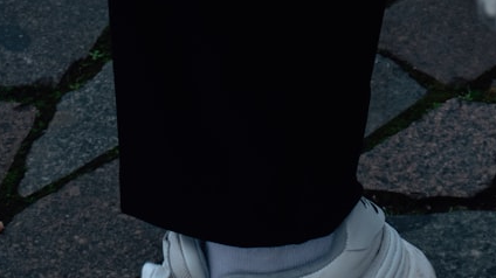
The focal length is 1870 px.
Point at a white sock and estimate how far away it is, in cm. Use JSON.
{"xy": [262, 258], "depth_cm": 122.6}
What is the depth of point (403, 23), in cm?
163.3
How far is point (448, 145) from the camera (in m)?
1.51
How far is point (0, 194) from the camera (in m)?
1.49
